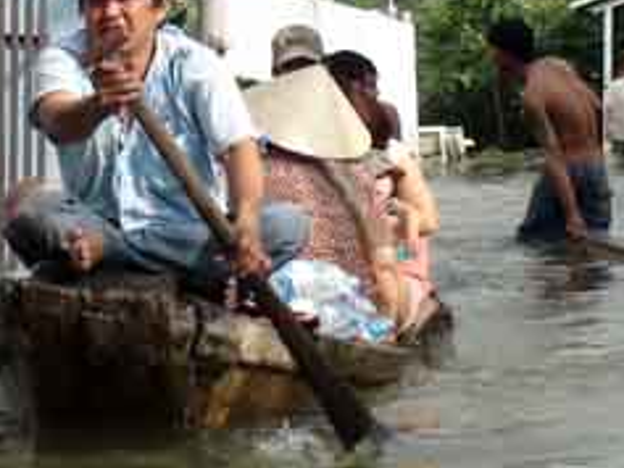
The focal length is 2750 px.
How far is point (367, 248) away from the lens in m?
10.5

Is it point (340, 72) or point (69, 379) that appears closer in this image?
point (69, 379)

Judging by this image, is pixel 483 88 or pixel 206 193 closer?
pixel 206 193

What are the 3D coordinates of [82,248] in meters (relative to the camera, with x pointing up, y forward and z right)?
(-0.05, 8.59, -0.71)

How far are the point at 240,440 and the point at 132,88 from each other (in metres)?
1.31

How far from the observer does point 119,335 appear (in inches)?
337

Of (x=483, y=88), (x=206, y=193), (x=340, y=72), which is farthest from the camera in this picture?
(x=483, y=88)

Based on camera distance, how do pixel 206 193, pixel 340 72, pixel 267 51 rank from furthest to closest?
pixel 267 51 > pixel 340 72 > pixel 206 193

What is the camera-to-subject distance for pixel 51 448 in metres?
8.68

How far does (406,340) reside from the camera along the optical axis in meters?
10.9

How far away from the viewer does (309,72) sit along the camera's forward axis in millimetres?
10480

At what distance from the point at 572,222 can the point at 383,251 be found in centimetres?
791

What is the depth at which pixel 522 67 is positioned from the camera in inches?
696

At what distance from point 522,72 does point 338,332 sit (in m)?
8.00

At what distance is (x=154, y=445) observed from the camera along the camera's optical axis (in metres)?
8.63

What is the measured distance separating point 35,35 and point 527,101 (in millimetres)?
4372

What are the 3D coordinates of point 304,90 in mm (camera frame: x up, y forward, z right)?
(542, 10418, -29)

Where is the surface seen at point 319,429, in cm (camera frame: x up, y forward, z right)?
(-64, 898, 3)

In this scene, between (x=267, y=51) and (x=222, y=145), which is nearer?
(x=222, y=145)

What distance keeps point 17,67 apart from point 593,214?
5.79m

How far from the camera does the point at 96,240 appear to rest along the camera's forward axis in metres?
8.63

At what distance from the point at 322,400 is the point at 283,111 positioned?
2.14m

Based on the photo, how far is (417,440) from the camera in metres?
8.68
